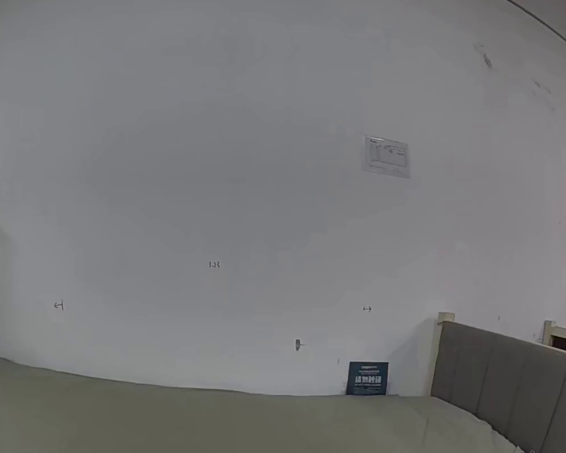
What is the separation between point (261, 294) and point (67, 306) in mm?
787

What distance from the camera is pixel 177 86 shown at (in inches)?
49.46

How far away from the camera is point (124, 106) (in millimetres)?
1213

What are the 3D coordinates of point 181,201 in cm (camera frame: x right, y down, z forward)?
(-37.8, -10.6, 118.8)

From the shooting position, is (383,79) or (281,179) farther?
(383,79)

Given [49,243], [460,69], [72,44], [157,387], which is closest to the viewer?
[157,387]

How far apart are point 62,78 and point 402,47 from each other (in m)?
1.629

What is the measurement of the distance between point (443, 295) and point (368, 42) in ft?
4.057

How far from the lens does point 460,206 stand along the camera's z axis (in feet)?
4.513

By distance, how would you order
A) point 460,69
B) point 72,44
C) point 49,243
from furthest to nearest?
1. point 460,69
2. point 72,44
3. point 49,243

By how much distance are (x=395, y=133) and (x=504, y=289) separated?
0.908m

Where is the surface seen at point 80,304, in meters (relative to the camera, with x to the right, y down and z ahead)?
(-0.793, 0.275, 1.065)

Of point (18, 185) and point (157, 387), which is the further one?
point (18, 185)

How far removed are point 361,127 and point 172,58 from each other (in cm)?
85.9

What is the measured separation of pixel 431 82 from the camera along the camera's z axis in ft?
4.798

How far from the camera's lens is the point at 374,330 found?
122.1cm

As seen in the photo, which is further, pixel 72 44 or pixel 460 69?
pixel 460 69

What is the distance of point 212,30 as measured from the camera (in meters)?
1.320

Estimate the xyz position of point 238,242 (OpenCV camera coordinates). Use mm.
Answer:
(-164, 57, 1194)

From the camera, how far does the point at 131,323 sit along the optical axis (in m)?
1.083

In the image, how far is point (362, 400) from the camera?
1.056m

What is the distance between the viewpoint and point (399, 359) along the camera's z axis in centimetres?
121.8

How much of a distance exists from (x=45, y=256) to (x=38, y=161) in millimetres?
436
